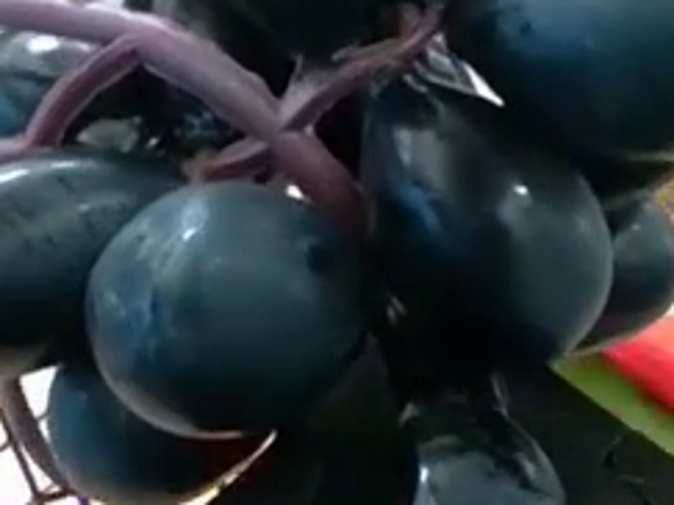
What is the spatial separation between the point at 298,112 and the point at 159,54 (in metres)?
0.02

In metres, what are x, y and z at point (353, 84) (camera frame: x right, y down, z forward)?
(0.002, -0.018, 0.094)

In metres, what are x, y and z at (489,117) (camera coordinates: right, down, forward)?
(0.015, -0.014, 0.089)

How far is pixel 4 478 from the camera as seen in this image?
0.29 metres

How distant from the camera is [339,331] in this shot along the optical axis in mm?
85

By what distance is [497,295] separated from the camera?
85 millimetres

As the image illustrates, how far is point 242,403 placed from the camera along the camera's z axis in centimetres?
8.2

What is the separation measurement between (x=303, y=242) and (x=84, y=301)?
0.90 inches

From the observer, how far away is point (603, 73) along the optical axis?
8.3cm

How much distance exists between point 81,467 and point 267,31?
0.168 ft

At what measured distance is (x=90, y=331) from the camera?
0.09 m

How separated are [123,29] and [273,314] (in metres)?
0.04

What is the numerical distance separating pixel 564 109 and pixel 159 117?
4.4 centimetres

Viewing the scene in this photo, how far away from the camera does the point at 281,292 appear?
3.22 inches

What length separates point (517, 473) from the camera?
0.228ft

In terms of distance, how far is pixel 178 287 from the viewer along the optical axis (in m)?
0.08

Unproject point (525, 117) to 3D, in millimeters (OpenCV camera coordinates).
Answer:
(19, -14, 90)

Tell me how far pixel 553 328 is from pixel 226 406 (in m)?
0.03
